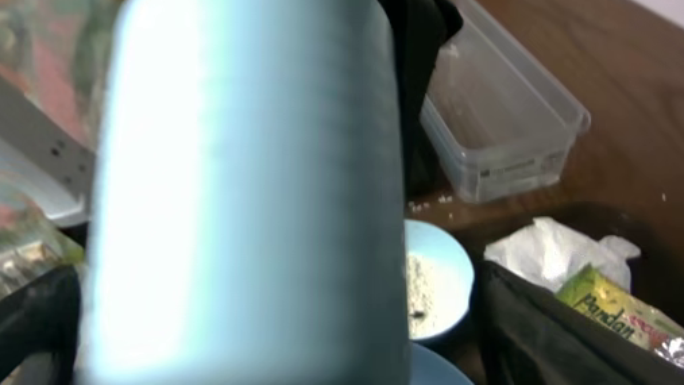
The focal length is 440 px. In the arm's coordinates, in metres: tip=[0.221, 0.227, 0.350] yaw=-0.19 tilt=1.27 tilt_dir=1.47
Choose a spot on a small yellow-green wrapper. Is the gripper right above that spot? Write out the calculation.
Small yellow-green wrapper: pixel (618, 312)
Where the gripper would land: (278, 300)
Offset right in the picture ~ 0.199 m
Offset up in the picture ~ 0.129 m, ignoring height (the point only appears below the landing spot because of the viewpoint)
Picture right, in the arm's axes = (cos(yaw), sin(yaw)) = (cos(-0.19), sin(-0.19)) = (0.982, -0.189)
Picture up, in the arm's axes = (-sin(yaw), cos(yaw)) = (0.189, 0.982)
Move = offset right * picture right + offset up * picture up = 0.199 * (0.982, -0.189) + 0.129 * (0.189, 0.982) = (0.220, 0.089) m
New position = tip + move = (0.221, 0.227) + (0.220, 0.089) = (0.441, 0.316) m
Length of the move = sqrt(0.220**2 + 0.089**2) = 0.237 m
Lined up (within 0.02 m)? 0.237 >= 0.02, so no
